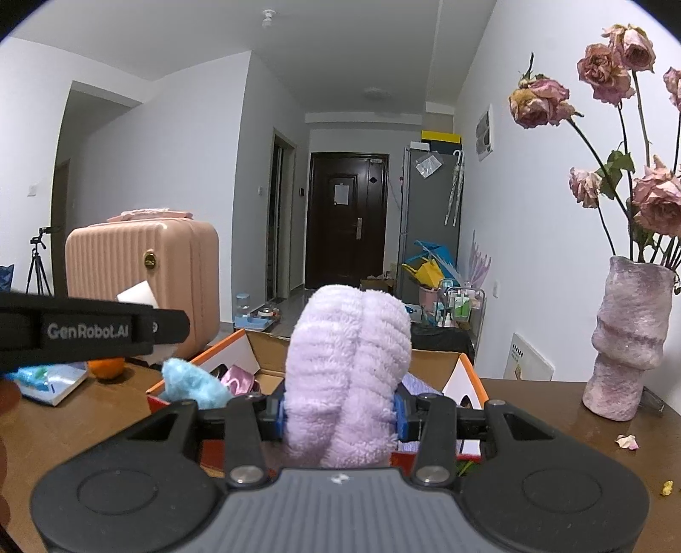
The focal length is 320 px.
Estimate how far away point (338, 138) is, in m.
4.255
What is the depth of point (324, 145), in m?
4.316
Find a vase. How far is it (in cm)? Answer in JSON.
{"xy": [613, 338], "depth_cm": 32.6}
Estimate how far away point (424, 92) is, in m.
3.036
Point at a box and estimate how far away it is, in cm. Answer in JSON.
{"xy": [258, 354], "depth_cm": 47.2}
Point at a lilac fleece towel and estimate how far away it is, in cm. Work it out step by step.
Pixel: (348, 357)
Edge pixels: (286, 373), (399, 382)
Apparent span = sqrt((399 - 286)^2 + (382 - 373)^2) = 113 px
Actual span: about 4.3 cm
Depth = focal length * actual span / apparent span = 320 * 4.3 / 113 = 12.2 cm
